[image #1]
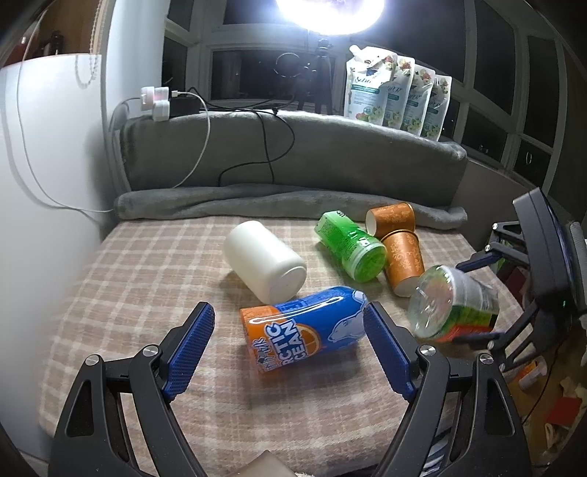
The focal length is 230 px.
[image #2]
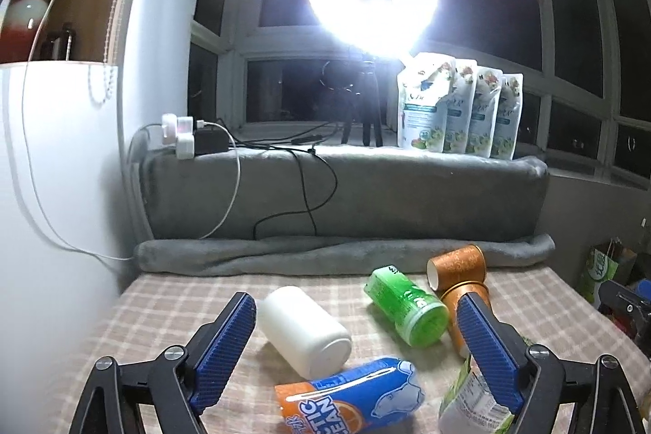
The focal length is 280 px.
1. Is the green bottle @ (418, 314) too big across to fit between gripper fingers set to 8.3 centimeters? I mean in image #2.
No
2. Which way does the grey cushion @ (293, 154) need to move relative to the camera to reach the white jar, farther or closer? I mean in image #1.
Closer
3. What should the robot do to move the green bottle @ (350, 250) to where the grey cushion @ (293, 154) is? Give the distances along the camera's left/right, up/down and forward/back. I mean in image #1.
Left by 7.5 centimeters, up by 18.3 centimeters, forward by 11.6 centimeters
